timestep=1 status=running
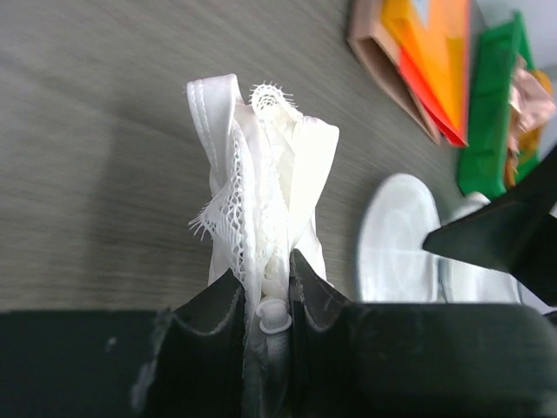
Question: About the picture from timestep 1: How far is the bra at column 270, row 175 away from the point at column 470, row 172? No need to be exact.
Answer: ~49 cm

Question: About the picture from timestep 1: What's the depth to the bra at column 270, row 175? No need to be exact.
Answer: 12 cm from the camera.

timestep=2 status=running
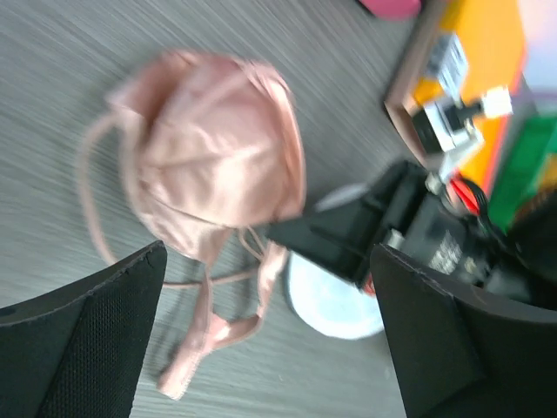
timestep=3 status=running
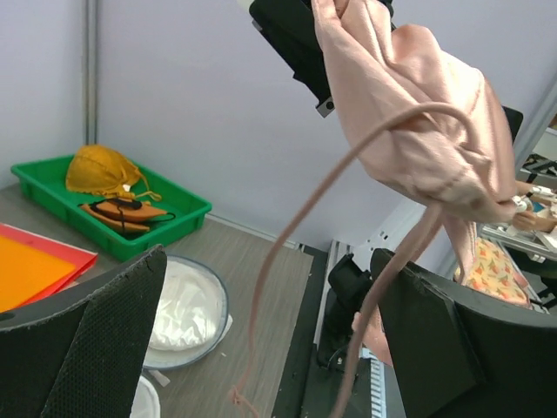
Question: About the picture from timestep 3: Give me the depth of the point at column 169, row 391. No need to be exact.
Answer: Maybe 46 cm.

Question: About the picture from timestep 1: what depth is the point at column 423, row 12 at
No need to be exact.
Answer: 33 cm from the camera.

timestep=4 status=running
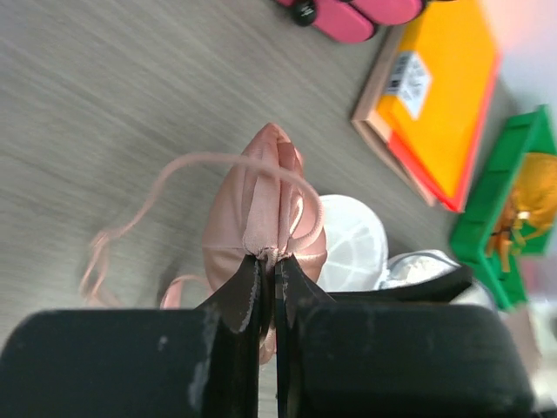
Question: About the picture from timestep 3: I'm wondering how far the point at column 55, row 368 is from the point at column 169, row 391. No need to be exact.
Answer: They're about 45 cm apart.

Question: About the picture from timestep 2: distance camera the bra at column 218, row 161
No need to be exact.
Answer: The bra at column 218, row 161 sits about 22 cm away.

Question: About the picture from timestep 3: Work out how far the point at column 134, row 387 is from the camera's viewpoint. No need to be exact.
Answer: It's roughly 11 cm from the lens.

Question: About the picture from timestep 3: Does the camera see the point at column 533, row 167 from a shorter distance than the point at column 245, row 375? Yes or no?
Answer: No.

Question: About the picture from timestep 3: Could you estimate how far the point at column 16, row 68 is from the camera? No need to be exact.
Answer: Roughly 69 cm from the viewpoint.

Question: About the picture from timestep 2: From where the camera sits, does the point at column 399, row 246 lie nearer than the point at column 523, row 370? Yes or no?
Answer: No.

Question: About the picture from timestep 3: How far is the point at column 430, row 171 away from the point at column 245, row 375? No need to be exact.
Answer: About 49 cm, straight-line.

